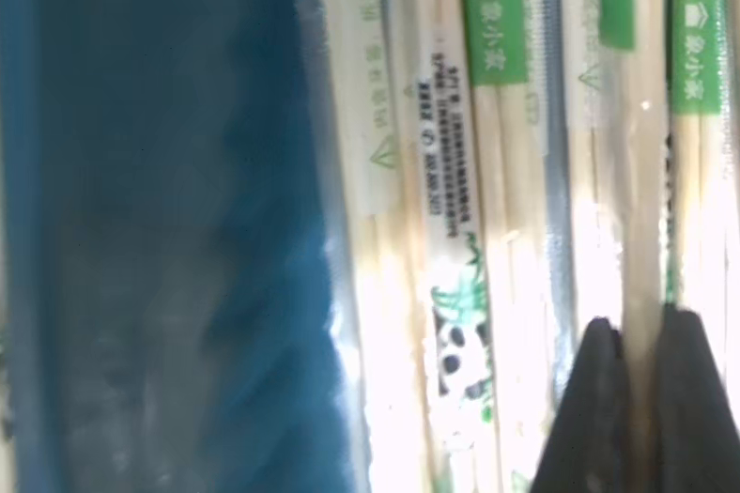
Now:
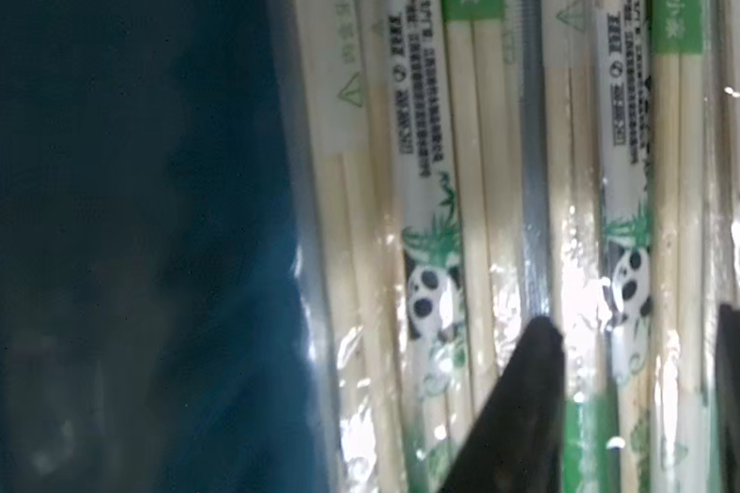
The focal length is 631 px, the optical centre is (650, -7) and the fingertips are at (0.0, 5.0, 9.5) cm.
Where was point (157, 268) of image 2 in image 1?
[204, 324]
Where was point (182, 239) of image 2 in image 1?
[228, 300]
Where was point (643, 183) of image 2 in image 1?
[665, 242]
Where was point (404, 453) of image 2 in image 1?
out of view
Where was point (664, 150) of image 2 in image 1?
[685, 209]
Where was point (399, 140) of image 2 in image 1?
[428, 201]
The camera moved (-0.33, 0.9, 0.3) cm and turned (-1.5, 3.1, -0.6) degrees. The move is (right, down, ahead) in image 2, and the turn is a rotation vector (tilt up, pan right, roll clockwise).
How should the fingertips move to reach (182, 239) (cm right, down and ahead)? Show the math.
Match in image 1: (228, 300)
Lens distortion: small, but non-square pixels can throw off triangulation
Estimated depth ≈ 10.5 cm
Right of the camera ≈ -7.8 cm
Down from the camera ≈ 3.9 cm
Offset = (right, down, depth) - fingertips = (-7.8, 3.9, 10.5) - (0.0, 5.0, 9.5) = (-7.8, -1.1, 1.0) cm
Would closing now pinch that exact spot? no
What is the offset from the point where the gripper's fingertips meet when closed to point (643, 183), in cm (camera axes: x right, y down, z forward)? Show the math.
Match in image 1: (665, 242)
Lens distortion: small, but non-square pixels can throw off triangulation
Estimated depth ≈ 13.1 cm
Right of the camera ≈ -0.1 cm
Down from the camera ≈ 3.7 cm
Offset = (right, down, depth) - fingertips = (-0.1, 3.7, 13.1) - (0.0, 5.0, 9.5) = (-0.1, -1.3, 3.6) cm
Would closing now pinch that exact spot? no
